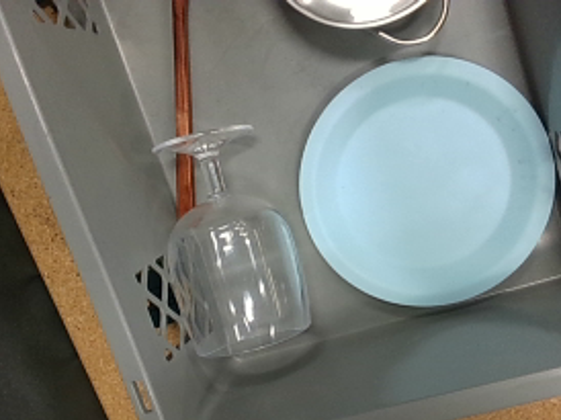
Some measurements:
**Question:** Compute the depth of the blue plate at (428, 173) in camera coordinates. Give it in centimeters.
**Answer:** 42.2cm

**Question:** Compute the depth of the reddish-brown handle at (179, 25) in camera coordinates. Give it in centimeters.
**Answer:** 41.9cm

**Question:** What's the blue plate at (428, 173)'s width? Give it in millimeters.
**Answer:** 163mm

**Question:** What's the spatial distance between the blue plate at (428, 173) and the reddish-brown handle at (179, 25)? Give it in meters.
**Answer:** 0.194m

